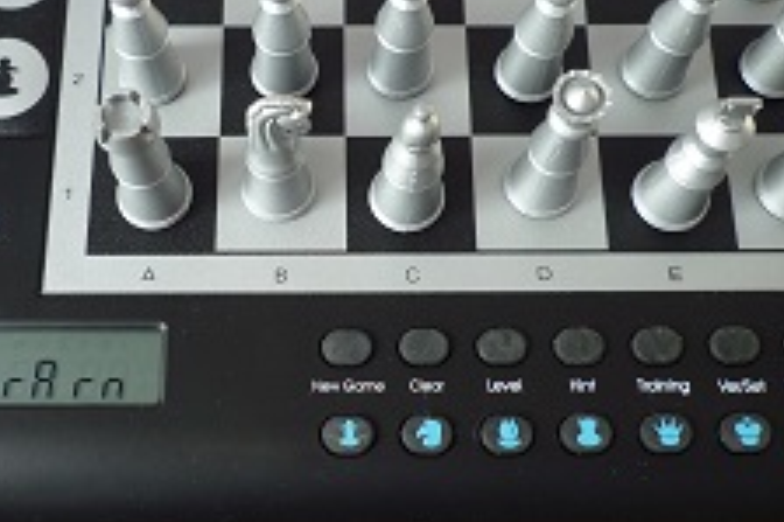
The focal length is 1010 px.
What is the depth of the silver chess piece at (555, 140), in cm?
20.2
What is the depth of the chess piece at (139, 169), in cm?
20.3
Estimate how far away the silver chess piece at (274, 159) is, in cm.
21.1
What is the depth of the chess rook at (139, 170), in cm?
20.3
